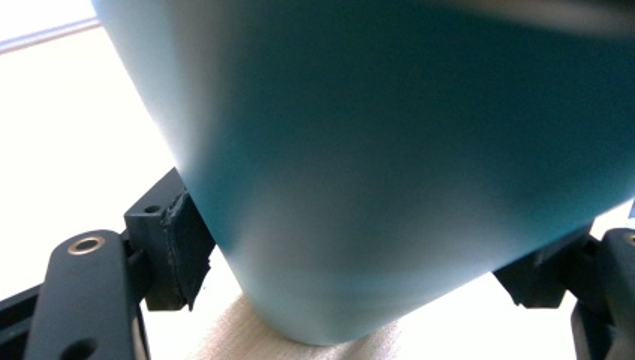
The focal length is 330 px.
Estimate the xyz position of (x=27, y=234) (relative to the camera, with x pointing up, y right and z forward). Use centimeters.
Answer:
(-2.1, -11.0, 12.2)

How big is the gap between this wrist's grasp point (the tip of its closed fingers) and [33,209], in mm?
125

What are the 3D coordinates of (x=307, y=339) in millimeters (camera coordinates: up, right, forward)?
(-47, -3, 96)

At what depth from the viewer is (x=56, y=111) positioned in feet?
0.527

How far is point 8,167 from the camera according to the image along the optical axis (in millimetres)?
139

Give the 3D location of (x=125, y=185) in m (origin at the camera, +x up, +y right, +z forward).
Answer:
(-0.002, -0.083, 0.140)

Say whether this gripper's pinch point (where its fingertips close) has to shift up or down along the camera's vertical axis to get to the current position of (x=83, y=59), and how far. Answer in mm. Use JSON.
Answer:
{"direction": "up", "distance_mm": 72}

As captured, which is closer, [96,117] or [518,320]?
[518,320]

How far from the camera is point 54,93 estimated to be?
0.551 feet

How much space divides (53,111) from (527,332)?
23.3cm

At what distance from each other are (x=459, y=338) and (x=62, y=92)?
21.8 centimetres

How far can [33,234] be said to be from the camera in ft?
0.402

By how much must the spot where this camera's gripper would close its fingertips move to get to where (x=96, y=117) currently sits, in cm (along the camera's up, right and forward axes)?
(3.3, -12.1, 5.0)

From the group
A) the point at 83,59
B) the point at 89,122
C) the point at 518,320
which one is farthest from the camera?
the point at 83,59

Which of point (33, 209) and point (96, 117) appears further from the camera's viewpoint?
point (96, 117)

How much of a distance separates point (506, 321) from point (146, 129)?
0.180m

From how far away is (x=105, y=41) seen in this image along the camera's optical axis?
200 millimetres

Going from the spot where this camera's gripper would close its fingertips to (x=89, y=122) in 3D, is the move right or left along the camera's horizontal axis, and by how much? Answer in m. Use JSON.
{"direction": "left", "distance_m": 0.123}

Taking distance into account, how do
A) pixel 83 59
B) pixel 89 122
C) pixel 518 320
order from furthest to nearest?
pixel 83 59
pixel 89 122
pixel 518 320

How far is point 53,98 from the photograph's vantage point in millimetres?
166

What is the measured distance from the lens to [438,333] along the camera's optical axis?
117 mm

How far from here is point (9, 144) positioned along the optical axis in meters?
0.146

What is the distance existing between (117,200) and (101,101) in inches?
2.62

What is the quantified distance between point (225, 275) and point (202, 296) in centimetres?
1.0

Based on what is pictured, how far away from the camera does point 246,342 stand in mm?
108

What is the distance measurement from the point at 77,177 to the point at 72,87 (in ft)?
0.210
